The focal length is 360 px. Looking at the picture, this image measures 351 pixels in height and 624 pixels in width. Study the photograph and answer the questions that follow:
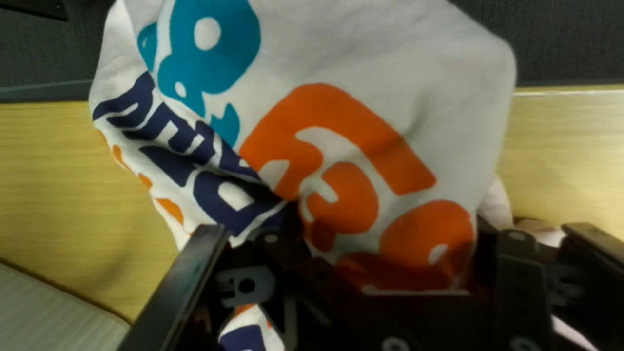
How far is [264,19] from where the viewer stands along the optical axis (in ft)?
0.418

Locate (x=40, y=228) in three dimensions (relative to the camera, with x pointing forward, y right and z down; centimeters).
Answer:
(20.7, -15.8, 3.0)

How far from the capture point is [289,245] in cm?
11.6

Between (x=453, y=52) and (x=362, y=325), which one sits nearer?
(x=362, y=325)

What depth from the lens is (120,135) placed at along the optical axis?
0.169m

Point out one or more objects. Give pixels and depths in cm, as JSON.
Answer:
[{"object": "shirt", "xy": [380, 64], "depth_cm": 11.8}]

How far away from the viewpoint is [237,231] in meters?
0.156

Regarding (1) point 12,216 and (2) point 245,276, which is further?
(1) point 12,216

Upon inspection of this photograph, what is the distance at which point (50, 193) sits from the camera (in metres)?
0.199

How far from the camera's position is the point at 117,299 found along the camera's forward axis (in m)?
0.217

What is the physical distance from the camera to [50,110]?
0.184m

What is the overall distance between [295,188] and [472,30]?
8.0cm

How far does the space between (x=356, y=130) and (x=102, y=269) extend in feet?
0.588

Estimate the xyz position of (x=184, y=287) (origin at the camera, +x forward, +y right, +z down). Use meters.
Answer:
(0.093, -0.034, 0.029)

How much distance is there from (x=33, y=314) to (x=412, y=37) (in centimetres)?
23.3

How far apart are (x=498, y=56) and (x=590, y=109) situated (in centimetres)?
7.6

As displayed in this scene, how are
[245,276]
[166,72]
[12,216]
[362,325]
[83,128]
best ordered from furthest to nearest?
[12,216] → [83,128] → [166,72] → [245,276] → [362,325]

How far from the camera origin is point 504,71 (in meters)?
0.112
